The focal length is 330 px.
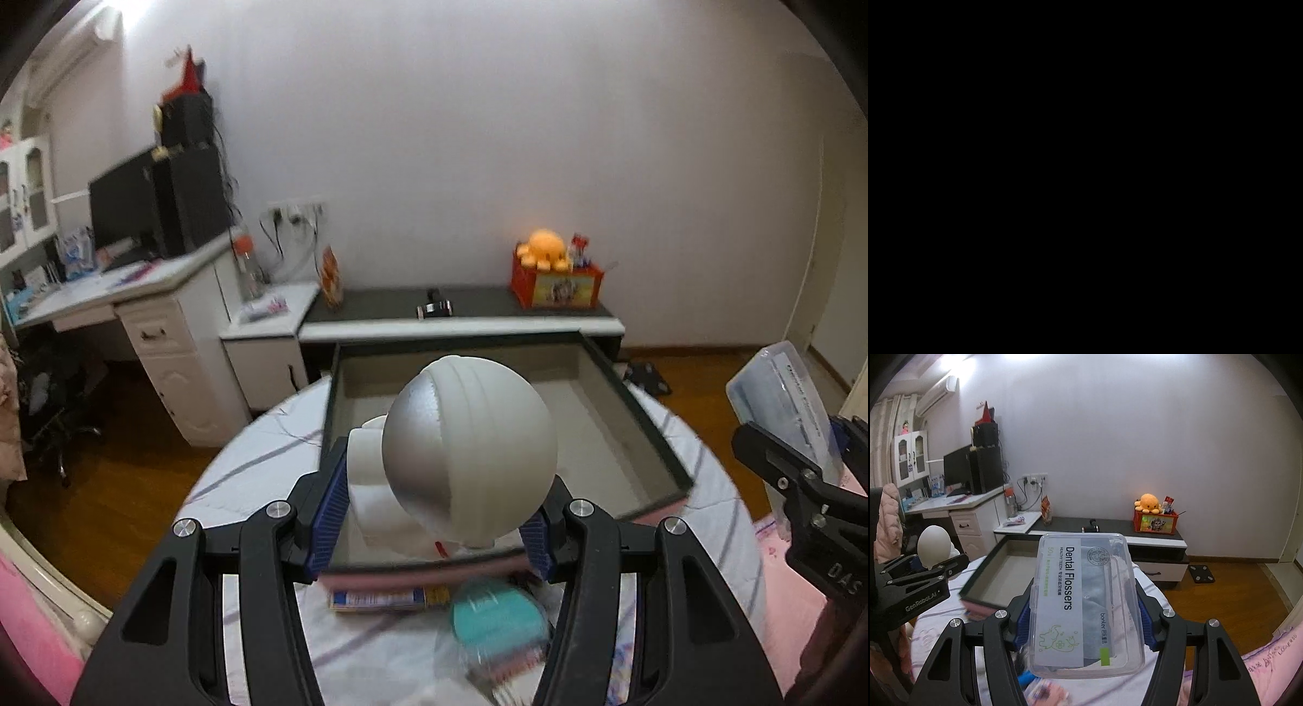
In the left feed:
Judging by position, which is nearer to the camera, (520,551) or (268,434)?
(520,551)

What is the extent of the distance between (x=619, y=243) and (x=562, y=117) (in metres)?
0.61

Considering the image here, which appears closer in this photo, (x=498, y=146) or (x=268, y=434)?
(x=268, y=434)

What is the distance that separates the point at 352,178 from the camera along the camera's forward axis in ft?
3.60

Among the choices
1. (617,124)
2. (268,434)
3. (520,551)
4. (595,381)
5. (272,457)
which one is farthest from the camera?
(617,124)

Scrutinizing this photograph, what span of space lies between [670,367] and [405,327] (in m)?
1.54

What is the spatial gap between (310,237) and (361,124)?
1.575ft

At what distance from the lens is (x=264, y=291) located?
1228mm

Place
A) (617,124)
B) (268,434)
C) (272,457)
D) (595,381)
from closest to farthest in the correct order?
(272,457), (268,434), (595,381), (617,124)

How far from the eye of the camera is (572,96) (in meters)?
0.91

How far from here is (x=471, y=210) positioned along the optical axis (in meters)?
1.19

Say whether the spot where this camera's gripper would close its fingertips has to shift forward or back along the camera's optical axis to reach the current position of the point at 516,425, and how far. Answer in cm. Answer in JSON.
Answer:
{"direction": "back", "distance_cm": 5.9}

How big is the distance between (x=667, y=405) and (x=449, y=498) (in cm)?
169.7

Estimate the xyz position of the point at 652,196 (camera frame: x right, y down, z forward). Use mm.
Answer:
(1024, -730, 1131)

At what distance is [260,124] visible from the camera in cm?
92.2

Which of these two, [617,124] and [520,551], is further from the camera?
[617,124]

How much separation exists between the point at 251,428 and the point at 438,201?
1.10 meters

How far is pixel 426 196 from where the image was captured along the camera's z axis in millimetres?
1152

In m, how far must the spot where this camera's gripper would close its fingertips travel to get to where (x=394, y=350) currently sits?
0.23

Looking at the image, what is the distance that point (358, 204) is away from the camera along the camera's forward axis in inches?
45.43

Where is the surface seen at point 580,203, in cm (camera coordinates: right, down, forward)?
(63.9, -63.7, 117.3)

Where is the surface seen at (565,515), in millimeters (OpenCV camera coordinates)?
(35, 39, 72)

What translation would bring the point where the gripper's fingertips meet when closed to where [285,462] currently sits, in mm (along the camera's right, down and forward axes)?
(-131, 64, 151)

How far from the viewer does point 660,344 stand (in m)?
1.60

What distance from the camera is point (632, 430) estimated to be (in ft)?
0.88

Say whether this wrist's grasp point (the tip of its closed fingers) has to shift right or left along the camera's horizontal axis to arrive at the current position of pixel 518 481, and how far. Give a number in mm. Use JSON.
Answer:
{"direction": "right", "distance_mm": 20}

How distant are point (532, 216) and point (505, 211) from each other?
4.49 inches
